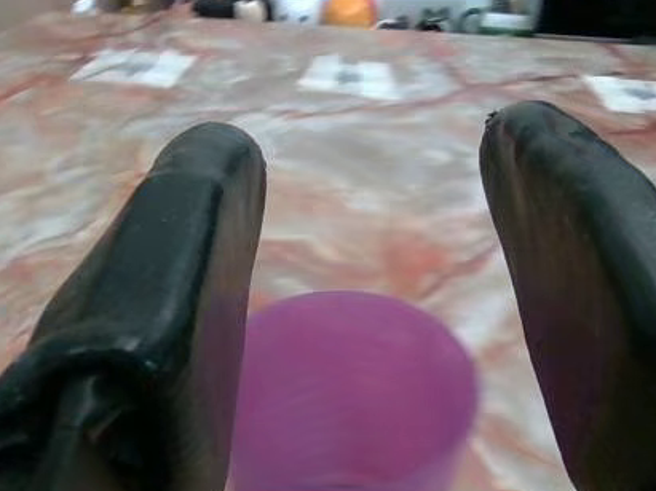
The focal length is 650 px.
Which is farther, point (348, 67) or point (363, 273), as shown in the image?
point (348, 67)

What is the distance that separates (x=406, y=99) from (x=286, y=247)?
28.3 cm

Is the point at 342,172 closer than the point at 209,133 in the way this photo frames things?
No

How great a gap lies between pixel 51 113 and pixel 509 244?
54.0cm

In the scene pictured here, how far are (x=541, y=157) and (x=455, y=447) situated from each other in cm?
11.9

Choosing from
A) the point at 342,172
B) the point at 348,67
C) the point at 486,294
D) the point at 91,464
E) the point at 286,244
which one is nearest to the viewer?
the point at 91,464

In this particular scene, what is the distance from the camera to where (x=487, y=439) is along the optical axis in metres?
0.26

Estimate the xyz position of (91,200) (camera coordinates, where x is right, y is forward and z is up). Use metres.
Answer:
(-0.154, 0.427, 0.030)

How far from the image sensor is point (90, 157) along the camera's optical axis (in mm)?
484

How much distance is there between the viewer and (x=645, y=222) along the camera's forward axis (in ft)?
0.21

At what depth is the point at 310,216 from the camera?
41.3 centimetres

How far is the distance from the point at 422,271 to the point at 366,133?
20.5cm

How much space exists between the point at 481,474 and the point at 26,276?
0.26 metres

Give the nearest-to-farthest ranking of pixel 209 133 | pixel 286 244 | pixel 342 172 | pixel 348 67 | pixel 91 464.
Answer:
pixel 91 464 < pixel 209 133 < pixel 286 244 < pixel 342 172 < pixel 348 67

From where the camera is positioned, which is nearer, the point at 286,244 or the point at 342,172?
the point at 286,244

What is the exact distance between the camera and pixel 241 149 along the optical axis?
8.8cm

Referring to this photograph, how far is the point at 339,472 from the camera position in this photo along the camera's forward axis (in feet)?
0.78

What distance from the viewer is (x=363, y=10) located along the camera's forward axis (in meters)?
1.30

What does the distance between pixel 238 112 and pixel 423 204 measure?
21.8 centimetres

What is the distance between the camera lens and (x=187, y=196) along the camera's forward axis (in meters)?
0.07

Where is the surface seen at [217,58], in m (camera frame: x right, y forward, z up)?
(-0.122, 0.712, 0.208)

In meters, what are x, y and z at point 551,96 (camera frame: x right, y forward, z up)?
(0.223, 0.629, 0.150)

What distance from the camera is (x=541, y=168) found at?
0.259ft
